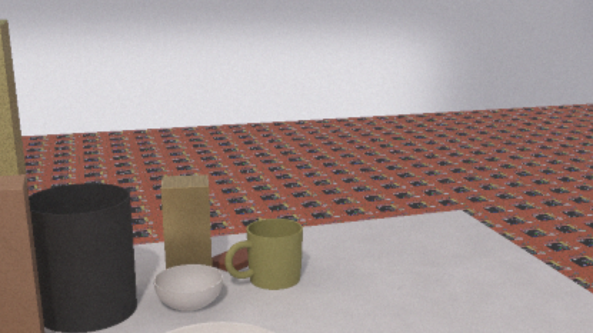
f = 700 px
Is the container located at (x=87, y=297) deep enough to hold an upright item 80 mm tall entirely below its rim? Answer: Yes
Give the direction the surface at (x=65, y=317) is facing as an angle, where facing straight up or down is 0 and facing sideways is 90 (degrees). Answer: 89
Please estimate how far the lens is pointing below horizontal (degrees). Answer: 16
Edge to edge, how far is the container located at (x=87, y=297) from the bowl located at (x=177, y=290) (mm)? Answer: 22
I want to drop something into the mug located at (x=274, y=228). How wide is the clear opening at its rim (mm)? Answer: 73
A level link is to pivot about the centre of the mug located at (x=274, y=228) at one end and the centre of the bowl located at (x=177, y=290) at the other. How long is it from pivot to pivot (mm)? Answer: 131
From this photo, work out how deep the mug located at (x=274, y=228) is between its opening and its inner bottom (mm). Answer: 71
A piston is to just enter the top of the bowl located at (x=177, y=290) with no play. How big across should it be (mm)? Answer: 84
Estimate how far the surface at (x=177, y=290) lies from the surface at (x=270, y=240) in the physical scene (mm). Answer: 141
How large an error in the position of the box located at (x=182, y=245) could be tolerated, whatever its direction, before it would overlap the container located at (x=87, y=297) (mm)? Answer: 48
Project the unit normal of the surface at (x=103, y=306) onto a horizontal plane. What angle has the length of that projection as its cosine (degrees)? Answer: 1
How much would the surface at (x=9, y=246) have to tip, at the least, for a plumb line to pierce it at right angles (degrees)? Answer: 90
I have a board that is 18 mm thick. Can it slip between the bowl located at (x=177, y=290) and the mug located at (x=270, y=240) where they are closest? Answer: No
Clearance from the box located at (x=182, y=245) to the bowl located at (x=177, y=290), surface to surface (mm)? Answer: 10
